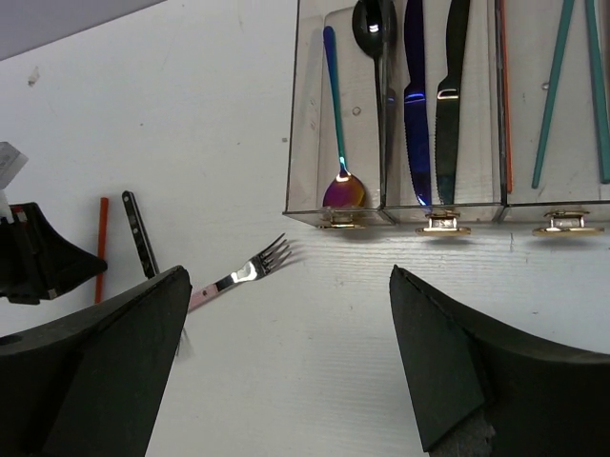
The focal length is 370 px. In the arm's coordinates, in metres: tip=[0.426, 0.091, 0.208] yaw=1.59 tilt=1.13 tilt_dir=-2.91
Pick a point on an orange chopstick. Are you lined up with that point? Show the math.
Orange chopstick: pixel (105, 200)
Going straight down, the gripper lands at: (388, 294)
Gap right in the picture ≈ -0.353 m
Gap up in the picture ≈ 0.120 m
Picture right, in the arm's axes = (cos(yaw), sin(yaw)) = (cos(1.59), sin(1.59)) = (-0.019, 1.000)
Picture up, in the arm's axes = (-sin(yaw), cos(yaw)) = (-1.000, -0.019)
Move = gap right · picture right + gap up · picture up = -0.353 · (-0.019, 1.000) + 0.120 · (-1.000, -0.019) = (-0.113, -0.355) m
Goal = tip + move = (0.426, 0.091) + (-0.113, -0.355) = (0.313, -0.264) m
Length of the move = √((-0.113)² + (-0.355)²) = 0.373 m
Lined up (within 0.02 m)? 0.373 ≥ 0.02, so no
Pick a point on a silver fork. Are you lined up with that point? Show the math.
Silver fork: pixel (268, 261)
Going straight down, the gripper lands at: (388, 294)
Gap right in the picture ≈ -0.116 m
Gap up in the picture ≈ 0.033 m
Picture right, in the arm's axes = (cos(yaw), sin(yaw)) = (cos(1.59), sin(1.59)) = (-0.019, 1.000)
Picture up, in the arm's axes = (-sin(yaw), cos(yaw)) = (-1.000, -0.019)
Move = gap right · picture right + gap up · picture up = -0.116 · (-0.019, 1.000) + 0.033 · (-1.000, -0.019) = (-0.031, -0.117) m
Goal = tip + move = (0.426, 0.091) + (-0.031, -0.117) = (0.395, -0.026) m
Length of the move = √((-0.031)² + (-0.117)²) = 0.121 m
Lined up (within 0.02 m)? 0.121 ≥ 0.02, so no
